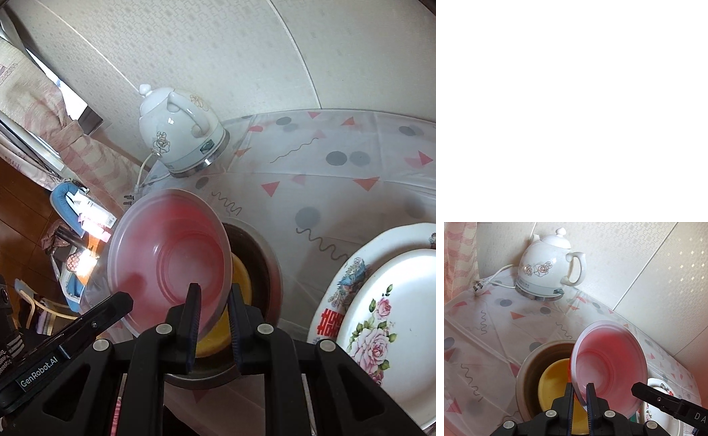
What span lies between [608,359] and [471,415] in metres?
0.219

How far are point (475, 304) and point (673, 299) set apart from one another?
609 millimetres

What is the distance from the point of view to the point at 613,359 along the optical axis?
189mm

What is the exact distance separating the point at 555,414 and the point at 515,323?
9.42 inches

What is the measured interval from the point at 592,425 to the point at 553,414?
0.025 meters

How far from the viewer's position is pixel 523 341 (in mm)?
248

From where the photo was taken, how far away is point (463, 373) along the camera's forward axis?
6.06 inches

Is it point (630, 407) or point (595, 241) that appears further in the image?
point (595, 241)

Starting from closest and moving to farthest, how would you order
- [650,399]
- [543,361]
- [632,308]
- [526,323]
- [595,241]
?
[650,399] < [543,361] < [526,323] < [595,241] < [632,308]

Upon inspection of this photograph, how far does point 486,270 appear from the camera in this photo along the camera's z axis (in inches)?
19.82

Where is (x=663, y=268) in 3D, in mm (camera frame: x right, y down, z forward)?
(285, -216, 359)

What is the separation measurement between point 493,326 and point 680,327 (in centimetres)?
63.7

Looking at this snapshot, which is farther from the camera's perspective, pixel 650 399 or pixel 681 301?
pixel 681 301

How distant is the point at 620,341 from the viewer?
18.1 cm

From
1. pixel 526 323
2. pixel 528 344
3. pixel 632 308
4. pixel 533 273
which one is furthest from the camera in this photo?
pixel 632 308

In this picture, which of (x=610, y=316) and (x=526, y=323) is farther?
(x=610, y=316)

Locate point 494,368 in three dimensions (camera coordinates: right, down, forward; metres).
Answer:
(-0.131, 0.058, 0.187)

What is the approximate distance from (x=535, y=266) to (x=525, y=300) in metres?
0.092

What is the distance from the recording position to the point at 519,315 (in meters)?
0.291

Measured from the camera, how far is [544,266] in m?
0.296

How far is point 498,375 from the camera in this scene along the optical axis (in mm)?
182

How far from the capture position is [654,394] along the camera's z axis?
119 mm

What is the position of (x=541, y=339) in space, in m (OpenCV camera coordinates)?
(-0.069, 0.020, 0.269)
